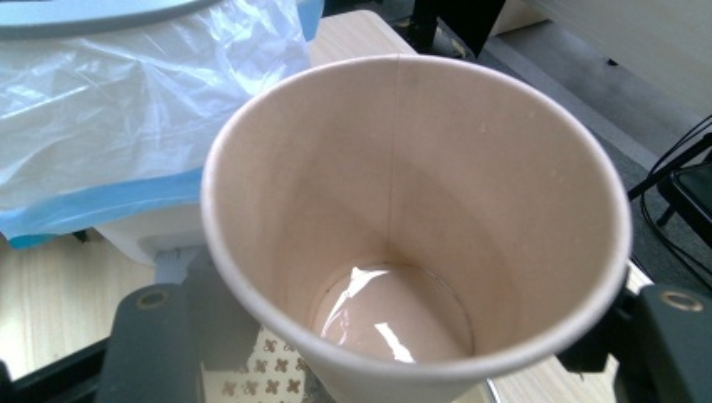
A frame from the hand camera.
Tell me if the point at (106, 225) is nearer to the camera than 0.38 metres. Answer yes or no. yes
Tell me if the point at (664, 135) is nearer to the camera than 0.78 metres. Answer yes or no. no
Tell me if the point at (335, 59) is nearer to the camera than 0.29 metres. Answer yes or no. no
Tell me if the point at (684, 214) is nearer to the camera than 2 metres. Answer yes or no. yes
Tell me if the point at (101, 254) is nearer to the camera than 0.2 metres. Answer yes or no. no
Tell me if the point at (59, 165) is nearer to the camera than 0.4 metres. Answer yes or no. yes
